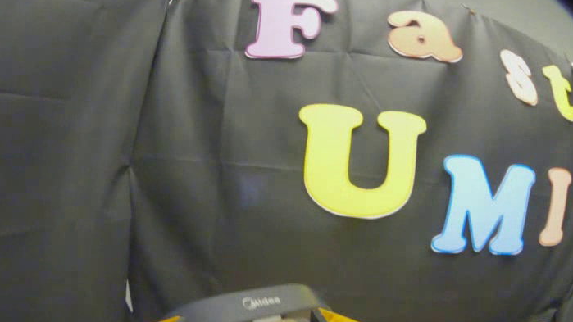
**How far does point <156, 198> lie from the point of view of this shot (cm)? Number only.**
79.1

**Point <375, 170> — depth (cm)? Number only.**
70.8

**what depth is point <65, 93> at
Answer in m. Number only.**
0.537

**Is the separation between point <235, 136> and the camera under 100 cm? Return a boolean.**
True

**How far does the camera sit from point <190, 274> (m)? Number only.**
0.787

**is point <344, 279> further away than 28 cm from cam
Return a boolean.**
True

